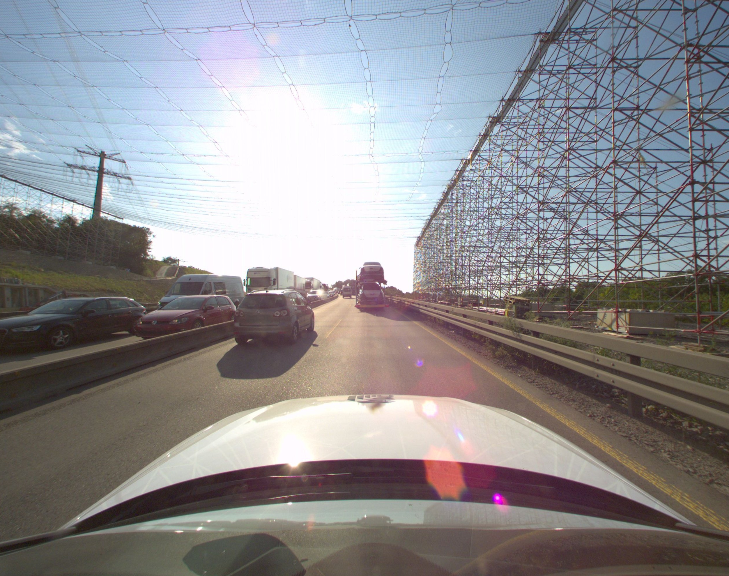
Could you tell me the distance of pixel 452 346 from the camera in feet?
24.4

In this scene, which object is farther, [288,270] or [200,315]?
[288,270]

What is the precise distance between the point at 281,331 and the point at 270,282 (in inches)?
832

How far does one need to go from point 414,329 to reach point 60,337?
1094 cm

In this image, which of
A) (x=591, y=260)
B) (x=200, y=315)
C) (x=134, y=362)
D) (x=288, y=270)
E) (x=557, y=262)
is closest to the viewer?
(x=134, y=362)

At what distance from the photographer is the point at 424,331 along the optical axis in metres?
10.2

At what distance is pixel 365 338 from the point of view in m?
9.26

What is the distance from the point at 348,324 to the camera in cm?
1297

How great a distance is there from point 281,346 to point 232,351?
1263mm

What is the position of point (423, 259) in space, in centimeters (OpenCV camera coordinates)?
(1357, -651, 6456)

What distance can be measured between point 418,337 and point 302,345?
3698 mm

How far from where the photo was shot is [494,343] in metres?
6.77

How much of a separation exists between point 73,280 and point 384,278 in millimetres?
86757

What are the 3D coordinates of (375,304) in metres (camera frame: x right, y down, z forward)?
(0.87, 1.32, 22.47)

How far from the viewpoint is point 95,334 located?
9.20 meters

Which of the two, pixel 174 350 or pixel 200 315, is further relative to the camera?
pixel 200 315

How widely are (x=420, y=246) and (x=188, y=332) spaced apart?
217 feet

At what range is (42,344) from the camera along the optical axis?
7639 mm

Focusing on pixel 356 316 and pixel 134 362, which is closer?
pixel 134 362

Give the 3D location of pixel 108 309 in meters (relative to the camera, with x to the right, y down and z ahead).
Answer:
(-8.62, 0.72, 9.59)

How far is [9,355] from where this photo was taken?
7.18m

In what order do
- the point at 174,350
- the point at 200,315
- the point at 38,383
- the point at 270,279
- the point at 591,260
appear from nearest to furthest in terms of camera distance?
the point at 38,383
the point at 174,350
the point at 200,315
the point at 591,260
the point at 270,279

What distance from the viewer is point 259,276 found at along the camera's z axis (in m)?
26.0
